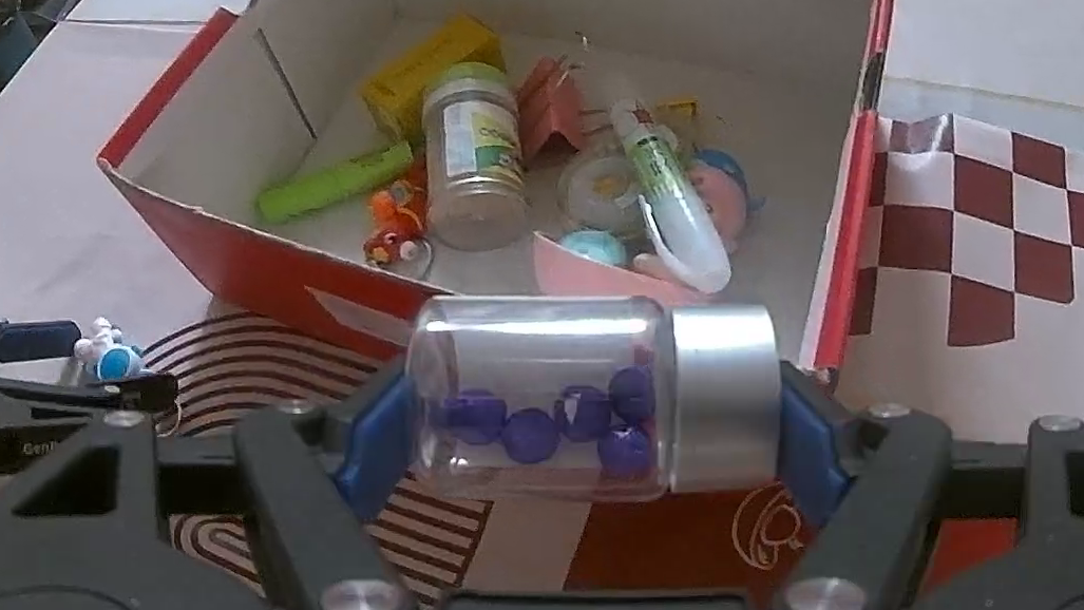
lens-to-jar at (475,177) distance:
33 cm
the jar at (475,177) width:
4 cm
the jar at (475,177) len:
9 cm
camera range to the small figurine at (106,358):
31 cm
